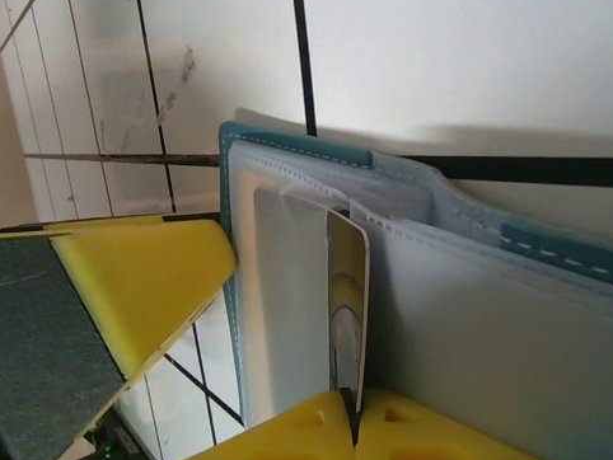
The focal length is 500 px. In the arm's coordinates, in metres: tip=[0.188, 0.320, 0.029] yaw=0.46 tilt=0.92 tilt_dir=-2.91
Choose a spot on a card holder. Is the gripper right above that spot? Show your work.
Card holder: at (548, 343)
Spot straight below the gripper: (427, 383)
Error right in the picture ≈ 0.032 m
Error up in the picture ≈ 0.027 m
Picture right, in the arm's axes = (cos(yaw), sin(yaw)) = (cos(0.46), sin(0.46)) = (0.896, 0.444)
Picture up, in the arm's axes = (-sin(yaw), cos(yaw)) = (-0.444, 0.896)
Move = error right * picture right + error up * picture up = 0.032 * (0.896, 0.444) + 0.027 * (-0.444, 0.896) = (0.017, 0.038) m
New position = tip + move = (0.188, 0.320) + (0.017, 0.038) = (0.205, 0.358) m
Distance to move = sqrt(0.017^2 + 0.038^2) = 0.042 m
Lined up (within 0.02 m)? 0.042 >= 0.02, so no
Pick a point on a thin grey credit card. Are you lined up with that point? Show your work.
Thin grey credit card: at (347, 306)
Spot straight below the gripper: (427, 383)
Error right in the picture ≈ -0.007 m
Error up in the picture ≈ 0.019 m
Picture right, in the arm's axes = (cos(yaw), sin(yaw)) = (cos(0.46), sin(0.46)) = (0.896, 0.444)
Picture up, in the arm's axes = (-sin(yaw), cos(yaw)) = (-0.444, 0.896)
Move = error right * picture right + error up * picture up = -0.007 * (0.896, 0.444) + 0.019 * (-0.444, 0.896) = (-0.015, 0.014) m
New position = tip + move = (0.188, 0.320) + (-0.015, 0.014) = (0.173, 0.334) m
Distance to move = sqrt((-0.015)^2 + 0.014^2) = 0.021 m
Lined up (within 0.02 m)? 0.021 >= 0.02, so no
